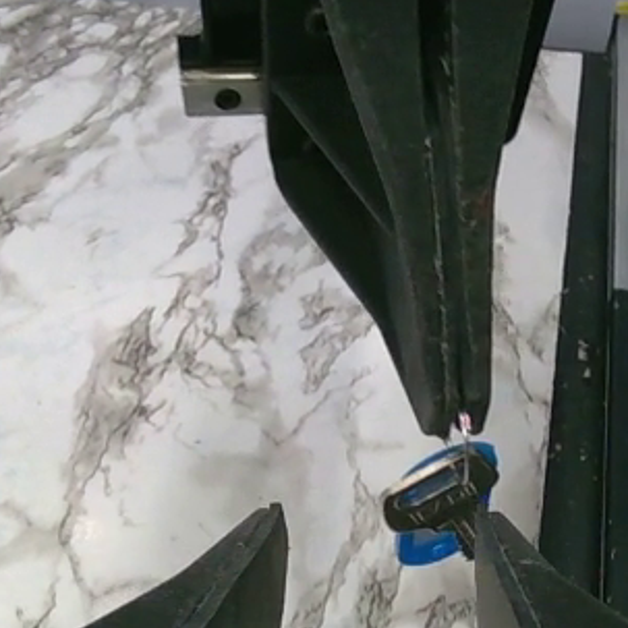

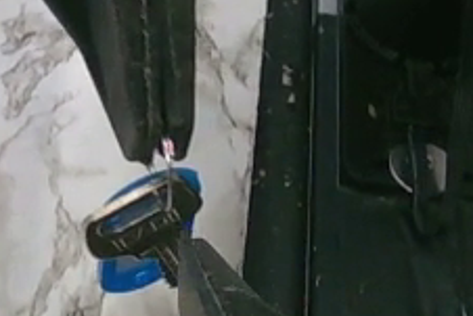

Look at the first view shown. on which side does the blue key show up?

right

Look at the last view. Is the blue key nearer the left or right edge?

left

